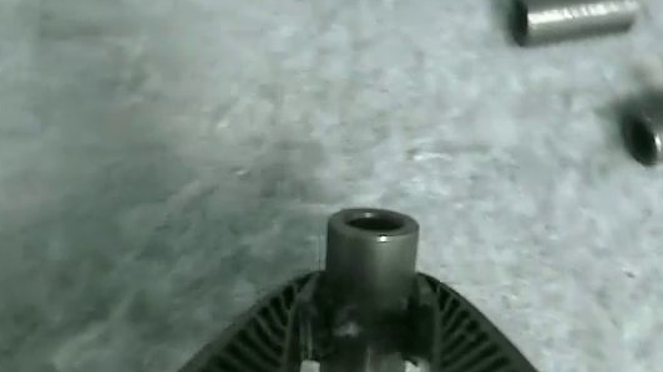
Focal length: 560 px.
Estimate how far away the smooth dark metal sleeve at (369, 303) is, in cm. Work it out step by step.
Actual size ≈ 1.7 cm
Opposite edges: (321, 298), (406, 308)
Size in pixels = √((406 - 321)² + (308 - 298)²) = 86 px
Depth = focal length · actual size / size in pixels = 560 · 1.7 / 86 = 11.1 cm
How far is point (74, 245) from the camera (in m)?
0.167
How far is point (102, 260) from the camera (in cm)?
16.6
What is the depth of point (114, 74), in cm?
17.7
